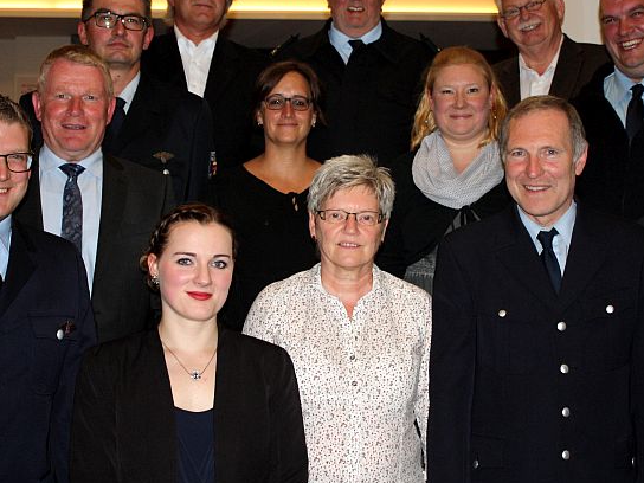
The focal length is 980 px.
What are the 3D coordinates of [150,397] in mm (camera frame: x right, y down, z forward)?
(-453, 413, 2613)

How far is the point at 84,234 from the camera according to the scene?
3.34 m

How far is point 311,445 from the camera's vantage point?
2.84 m

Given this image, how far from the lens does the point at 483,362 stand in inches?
108

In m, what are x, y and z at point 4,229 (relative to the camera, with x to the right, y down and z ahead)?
(-0.90, -0.04, 2.80)

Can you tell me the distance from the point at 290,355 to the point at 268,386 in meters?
0.21

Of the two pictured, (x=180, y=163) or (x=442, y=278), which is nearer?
(x=442, y=278)

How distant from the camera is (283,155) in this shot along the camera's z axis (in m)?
3.88

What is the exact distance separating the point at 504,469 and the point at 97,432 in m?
1.10

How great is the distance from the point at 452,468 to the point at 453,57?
171cm

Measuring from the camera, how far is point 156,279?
2.83 metres

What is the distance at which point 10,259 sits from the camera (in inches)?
108

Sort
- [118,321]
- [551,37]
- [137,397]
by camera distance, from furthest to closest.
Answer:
[551,37], [118,321], [137,397]

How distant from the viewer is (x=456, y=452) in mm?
2691

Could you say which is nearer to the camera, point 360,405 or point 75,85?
point 360,405

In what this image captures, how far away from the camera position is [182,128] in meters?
3.90

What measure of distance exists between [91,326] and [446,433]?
107cm

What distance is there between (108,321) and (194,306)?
0.71m

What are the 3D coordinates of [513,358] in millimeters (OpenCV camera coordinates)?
(532, 324, 2705)

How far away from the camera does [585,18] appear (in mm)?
5949

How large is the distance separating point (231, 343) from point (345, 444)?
17.5 inches

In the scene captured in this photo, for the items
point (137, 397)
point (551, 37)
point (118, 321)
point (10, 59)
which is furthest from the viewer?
point (10, 59)

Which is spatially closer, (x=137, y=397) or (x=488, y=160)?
(x=137, y=397)
